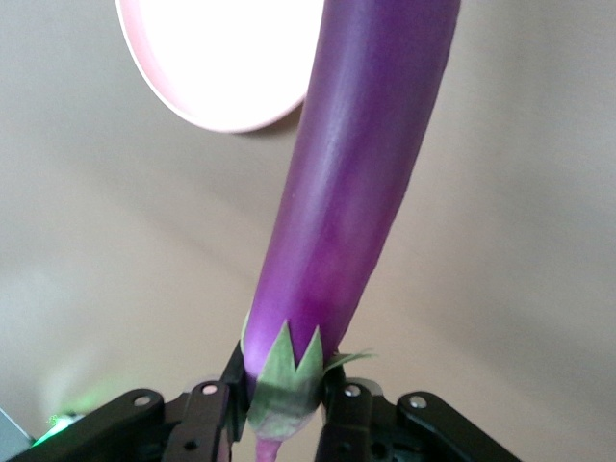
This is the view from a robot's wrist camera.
> I need to know which of the spot at pixel (272, 350) and the spot at pixel (436, 300) is farther from the camera.
spot at pixel (436, 300)
> Please report the distance between the lens and the spot at pixel (343, 311). (Unit: millimeters) A rough figure will do. Number only.
123
> Where along the depth axis is the spot at pixel (0, 327), counting from the camera in millimeters? A rough figure will do. Number only.
605
> Looking at this photo, would you say the spot at pixel (453, 378) is nearer to the camera than the spot at pixel (206, 361)? True or false?
true
> Give me the range from the camera to the spot at pixel (202, 14). (Unit: millimeters) A rough figure will do. Number only.
287
> What is the true 3D distance from the spot at pixel (206, 361) to the spot at pixel (343, 311) in millimeters? A rough figure will do. Number only.
341
